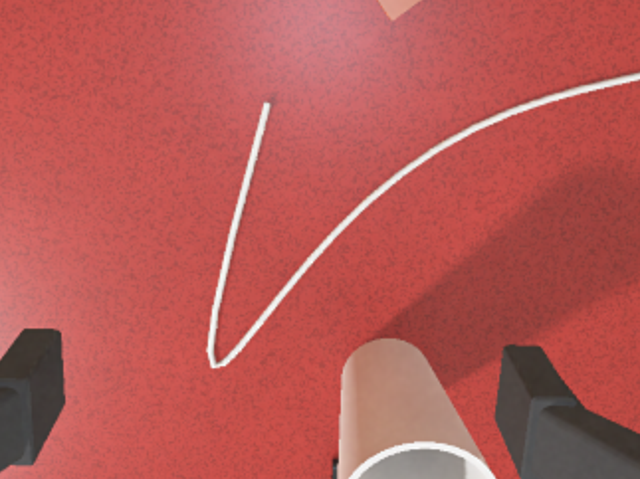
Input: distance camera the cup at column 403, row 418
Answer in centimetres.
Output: 32.6 cm, roughly.
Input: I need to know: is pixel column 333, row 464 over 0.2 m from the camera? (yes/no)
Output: Yes.
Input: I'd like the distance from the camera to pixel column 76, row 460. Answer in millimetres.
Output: Roughly 425 mm.
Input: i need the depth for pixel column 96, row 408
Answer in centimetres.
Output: It's 41.3 cm away.
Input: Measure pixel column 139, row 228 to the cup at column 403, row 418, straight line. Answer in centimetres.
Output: Looks like 16.0 cm.
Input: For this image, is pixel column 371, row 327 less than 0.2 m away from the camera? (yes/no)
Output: No.
